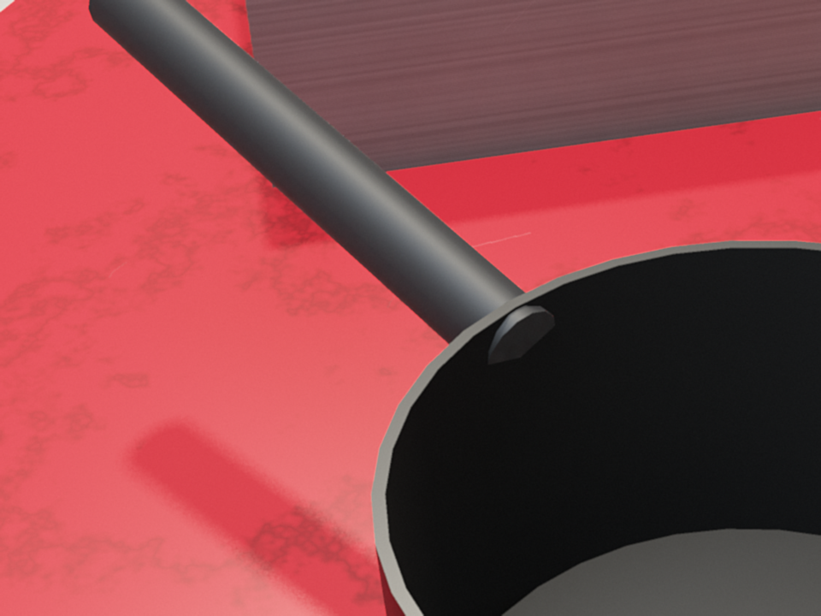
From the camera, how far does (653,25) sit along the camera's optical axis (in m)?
0.676

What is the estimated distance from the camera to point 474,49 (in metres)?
0.672

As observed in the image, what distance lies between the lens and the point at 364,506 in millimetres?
562

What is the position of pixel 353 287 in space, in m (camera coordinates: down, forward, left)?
(-0.006, 0.644, 0.018)

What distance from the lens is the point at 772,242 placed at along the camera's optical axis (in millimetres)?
485

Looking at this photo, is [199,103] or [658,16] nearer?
[199,103]

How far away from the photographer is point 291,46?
66.2 cm

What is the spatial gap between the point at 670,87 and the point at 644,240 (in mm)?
68

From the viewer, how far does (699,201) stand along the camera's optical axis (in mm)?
668

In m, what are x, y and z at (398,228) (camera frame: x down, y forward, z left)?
(-0.019, 0.493, 0.003)

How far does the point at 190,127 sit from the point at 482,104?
0.372 ft

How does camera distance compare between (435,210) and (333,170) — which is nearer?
(333,170)

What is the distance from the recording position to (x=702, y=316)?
496 mm

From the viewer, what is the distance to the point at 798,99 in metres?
0.702

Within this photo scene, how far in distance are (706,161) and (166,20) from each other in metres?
0.220

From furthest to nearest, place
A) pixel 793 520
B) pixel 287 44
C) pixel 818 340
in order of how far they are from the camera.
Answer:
1. pixel 287 44
2. pixel 793 520
3. pixel 818 340

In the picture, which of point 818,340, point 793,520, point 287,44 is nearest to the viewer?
point 818,340

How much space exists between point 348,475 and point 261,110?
11.3cm

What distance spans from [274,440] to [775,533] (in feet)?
0.486

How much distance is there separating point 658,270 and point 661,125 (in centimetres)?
22.2

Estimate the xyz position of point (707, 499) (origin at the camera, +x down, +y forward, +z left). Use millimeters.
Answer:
(51, 531, -79)

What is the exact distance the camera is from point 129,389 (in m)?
0.611

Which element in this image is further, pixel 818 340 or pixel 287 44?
pixel 287 44
